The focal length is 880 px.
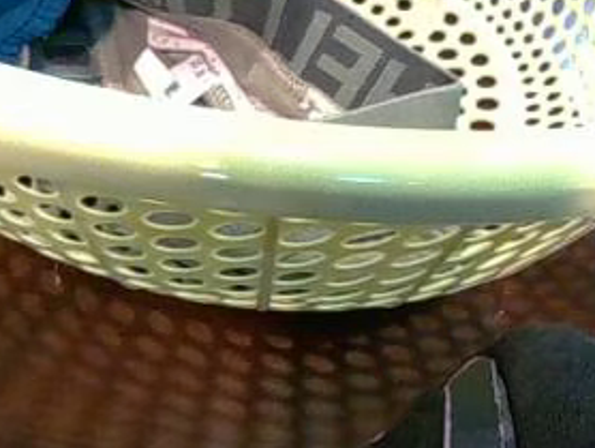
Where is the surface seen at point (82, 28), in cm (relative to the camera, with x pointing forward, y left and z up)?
(25.4, 5.7, 5.3)

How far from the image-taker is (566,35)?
287mm

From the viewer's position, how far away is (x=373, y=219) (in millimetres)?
105

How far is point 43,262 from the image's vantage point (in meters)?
0.218

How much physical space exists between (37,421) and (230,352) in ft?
0.139

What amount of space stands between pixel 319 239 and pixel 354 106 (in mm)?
96

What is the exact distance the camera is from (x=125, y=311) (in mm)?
211

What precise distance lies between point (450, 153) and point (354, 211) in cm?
1.3

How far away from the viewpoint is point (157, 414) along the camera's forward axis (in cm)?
19.2

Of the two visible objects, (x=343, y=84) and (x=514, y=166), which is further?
(x=343, y=84)

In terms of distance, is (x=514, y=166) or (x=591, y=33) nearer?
(x=514, y=166)

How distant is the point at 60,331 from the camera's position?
205 millimetres

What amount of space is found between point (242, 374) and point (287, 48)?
0.093 m

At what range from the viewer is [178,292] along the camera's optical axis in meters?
0.188

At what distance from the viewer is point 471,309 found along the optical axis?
0.219 metres

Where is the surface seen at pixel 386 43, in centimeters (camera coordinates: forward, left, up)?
(23.2, -2.4, 4.7)

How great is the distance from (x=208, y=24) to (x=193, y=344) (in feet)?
0.317

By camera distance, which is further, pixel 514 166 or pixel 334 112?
pixel 334 112

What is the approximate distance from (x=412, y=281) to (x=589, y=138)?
2.91 inches

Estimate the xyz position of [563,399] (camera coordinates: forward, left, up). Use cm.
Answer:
(8.2, -2.6, -1.7)

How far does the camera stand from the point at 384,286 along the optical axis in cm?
17.9
